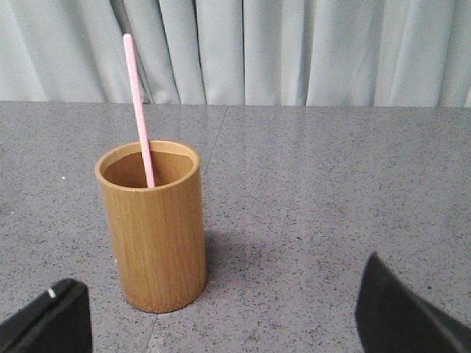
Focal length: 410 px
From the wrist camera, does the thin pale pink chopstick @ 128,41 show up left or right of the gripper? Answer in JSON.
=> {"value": "left"}
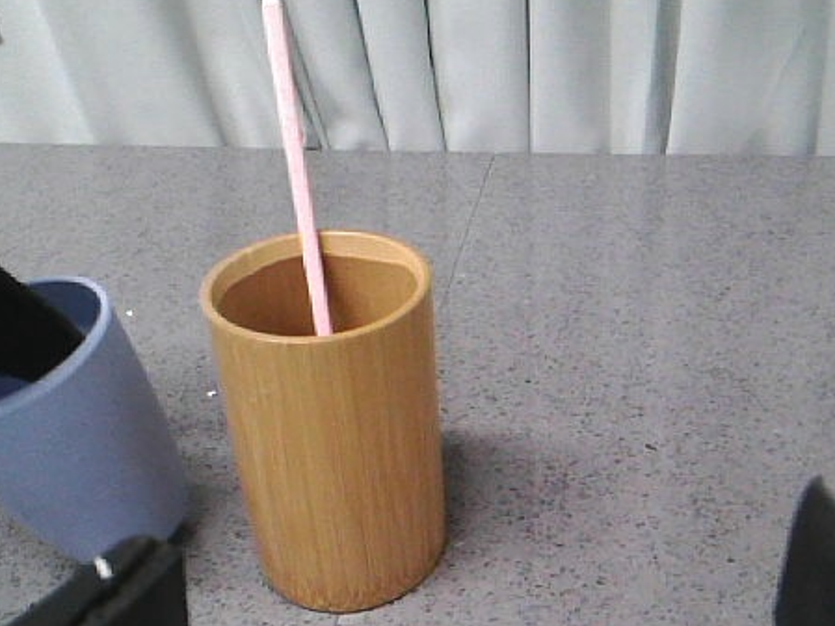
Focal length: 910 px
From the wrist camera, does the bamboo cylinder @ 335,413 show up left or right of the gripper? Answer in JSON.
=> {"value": "left"}
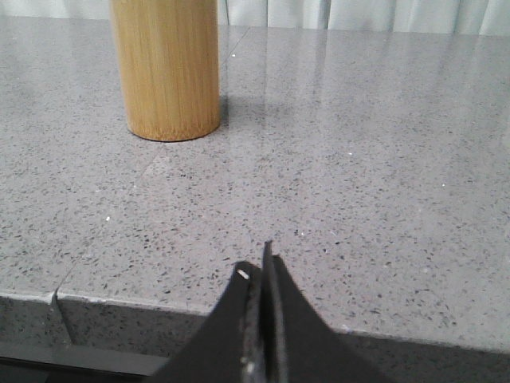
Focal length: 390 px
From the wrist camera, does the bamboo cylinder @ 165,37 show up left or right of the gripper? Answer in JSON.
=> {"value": "left"}
